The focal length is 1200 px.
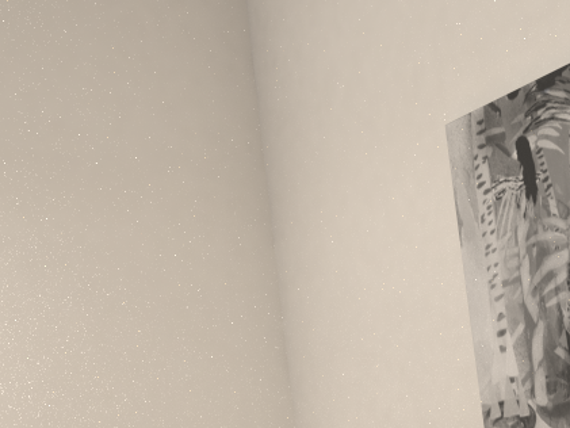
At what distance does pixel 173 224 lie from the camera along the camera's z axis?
402 centimetres

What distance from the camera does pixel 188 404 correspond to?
12.7ft

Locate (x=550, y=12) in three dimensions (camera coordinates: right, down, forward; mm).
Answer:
(650, -489, 2987)

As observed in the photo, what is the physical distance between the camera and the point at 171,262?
398 centimetres

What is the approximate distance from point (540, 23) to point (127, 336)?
5.40 ft

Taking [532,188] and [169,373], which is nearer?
[532,188]

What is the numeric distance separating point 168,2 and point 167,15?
5 cm

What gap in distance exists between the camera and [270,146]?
4.21m

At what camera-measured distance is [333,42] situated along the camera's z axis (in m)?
3.86

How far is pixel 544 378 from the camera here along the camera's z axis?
2903mm

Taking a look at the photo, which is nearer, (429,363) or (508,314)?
(508,314)

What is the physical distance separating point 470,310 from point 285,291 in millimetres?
1075

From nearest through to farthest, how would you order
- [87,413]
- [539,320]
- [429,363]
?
[539,320] → [429,363] → [87,413]

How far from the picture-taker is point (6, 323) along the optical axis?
366 centimetres

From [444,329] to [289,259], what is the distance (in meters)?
0.89

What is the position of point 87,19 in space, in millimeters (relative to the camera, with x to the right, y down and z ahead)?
(-641, -625, 4043)

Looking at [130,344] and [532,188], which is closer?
[532,188]

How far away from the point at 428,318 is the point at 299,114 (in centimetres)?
96

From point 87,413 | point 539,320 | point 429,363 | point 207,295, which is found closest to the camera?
point 539,320

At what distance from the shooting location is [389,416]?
357cm

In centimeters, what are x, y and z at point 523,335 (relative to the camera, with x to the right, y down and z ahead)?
(60, 30, 298)

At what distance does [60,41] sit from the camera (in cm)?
398

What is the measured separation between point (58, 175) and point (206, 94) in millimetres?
625
